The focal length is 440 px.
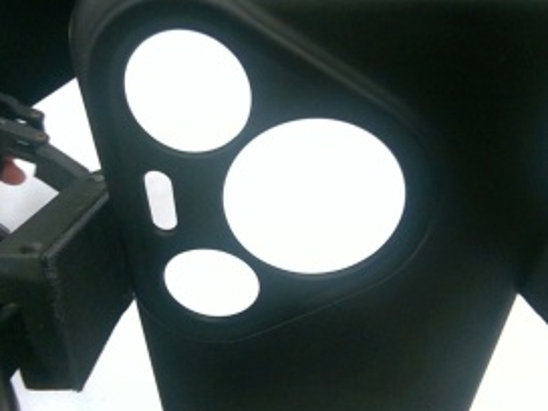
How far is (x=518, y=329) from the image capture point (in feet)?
0.785

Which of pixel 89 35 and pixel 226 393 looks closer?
pixel 89 35

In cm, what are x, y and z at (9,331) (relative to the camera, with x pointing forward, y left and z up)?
(6.8, 4.0, -1.9)

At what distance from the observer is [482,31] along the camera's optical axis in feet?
0.200

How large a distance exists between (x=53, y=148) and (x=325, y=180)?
0.828 feet

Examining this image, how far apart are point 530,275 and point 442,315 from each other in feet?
0.061

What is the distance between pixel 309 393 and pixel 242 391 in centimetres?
1.4

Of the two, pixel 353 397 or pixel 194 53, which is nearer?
pixel 194 53

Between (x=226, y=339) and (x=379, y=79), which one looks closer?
(x=379, y=79)

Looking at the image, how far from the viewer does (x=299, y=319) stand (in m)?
0.086

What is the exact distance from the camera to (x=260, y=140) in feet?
0.228

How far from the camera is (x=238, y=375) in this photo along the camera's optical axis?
94 mm

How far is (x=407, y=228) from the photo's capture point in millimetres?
76

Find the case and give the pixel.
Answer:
[345, 204]

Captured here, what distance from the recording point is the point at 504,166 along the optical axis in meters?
0.071

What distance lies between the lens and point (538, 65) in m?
0.063

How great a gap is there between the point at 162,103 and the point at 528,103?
5.6cm

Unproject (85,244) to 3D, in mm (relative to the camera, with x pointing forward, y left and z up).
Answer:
(74, 31, -7)
